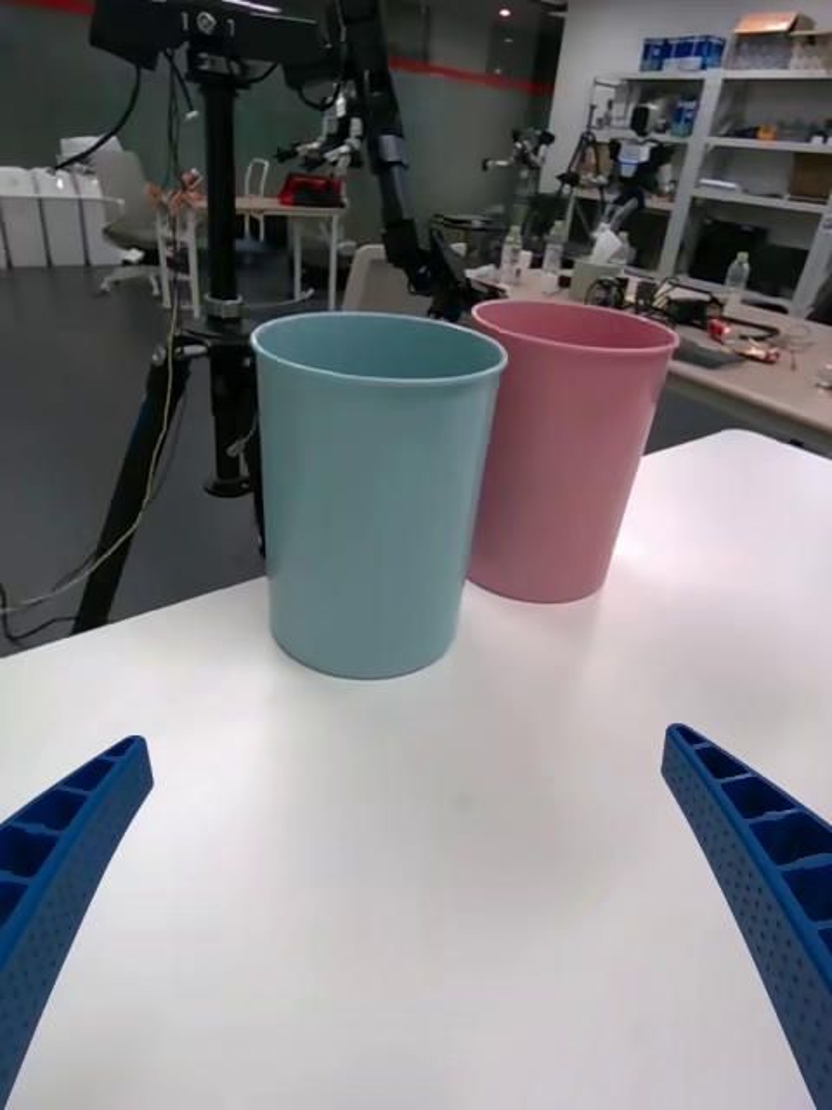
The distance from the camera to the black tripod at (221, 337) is 79.3 cm.
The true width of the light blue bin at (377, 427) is 14.2 cm.
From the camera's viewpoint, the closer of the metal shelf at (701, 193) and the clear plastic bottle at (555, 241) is the clear plastic bottle.
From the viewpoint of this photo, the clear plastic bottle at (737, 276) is 229.0 cm away.
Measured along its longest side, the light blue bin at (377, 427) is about 26.6 cm.
